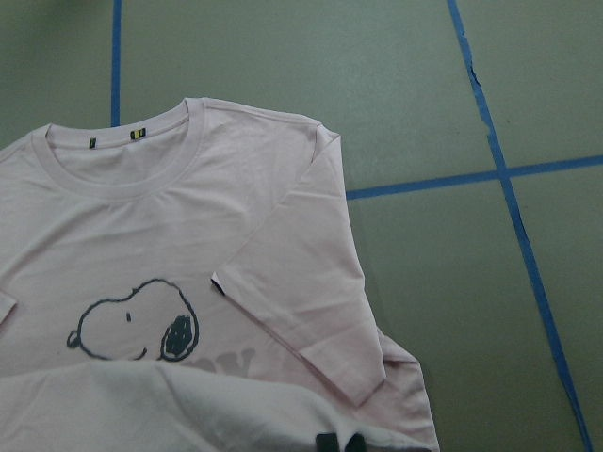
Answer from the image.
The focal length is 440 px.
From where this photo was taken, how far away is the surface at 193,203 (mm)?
The depth is 443 mm.
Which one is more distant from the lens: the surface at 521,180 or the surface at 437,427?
That's the surface at 521,180.
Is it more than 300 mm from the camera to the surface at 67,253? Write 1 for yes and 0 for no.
1
